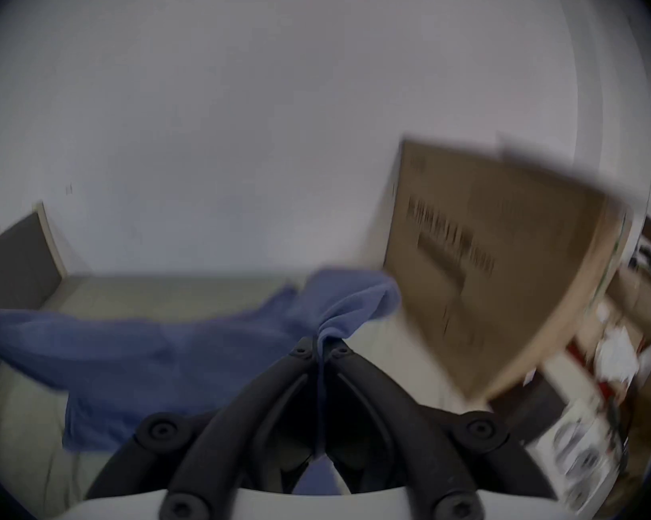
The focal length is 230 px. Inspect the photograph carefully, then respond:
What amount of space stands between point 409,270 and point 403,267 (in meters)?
0.038

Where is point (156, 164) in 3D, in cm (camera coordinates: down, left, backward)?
(-28.8, 52.2, -52.7)

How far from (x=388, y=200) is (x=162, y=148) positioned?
2.486 ft

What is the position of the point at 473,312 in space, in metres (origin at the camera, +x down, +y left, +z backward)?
(0.111, -0.303, -0.395)

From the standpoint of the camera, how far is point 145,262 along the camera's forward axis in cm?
68.8

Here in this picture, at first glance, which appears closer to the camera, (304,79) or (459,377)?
(459,377)

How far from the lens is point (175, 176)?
0.564 metres

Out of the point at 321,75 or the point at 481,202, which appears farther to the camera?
the point at 321,75

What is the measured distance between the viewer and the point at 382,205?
2.457ft

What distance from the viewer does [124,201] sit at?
55.4 centimetres

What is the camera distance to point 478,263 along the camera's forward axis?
1.261 ft

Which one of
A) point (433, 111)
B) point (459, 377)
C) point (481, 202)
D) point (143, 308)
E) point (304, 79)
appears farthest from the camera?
point (433, 111)

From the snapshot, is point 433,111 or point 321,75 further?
point 433,111

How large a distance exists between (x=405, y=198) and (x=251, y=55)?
630mm

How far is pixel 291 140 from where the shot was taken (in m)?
0.587

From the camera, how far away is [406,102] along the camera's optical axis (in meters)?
0.569

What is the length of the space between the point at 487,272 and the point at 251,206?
0.650 metres

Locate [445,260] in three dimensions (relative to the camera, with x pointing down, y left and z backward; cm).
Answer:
(0.6, -28.4, -49.1)

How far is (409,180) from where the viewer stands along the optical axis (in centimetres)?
61.9

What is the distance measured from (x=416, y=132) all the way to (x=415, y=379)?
2.321ft

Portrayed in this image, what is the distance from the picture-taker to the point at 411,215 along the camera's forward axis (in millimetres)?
635

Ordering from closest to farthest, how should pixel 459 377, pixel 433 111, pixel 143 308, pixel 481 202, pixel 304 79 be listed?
1. pixel 481 202
2. pixel 459 377
3. pixel 304 79
4. pixel 143 308
5. pixel 433 111

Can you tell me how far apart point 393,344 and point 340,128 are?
0.614 m
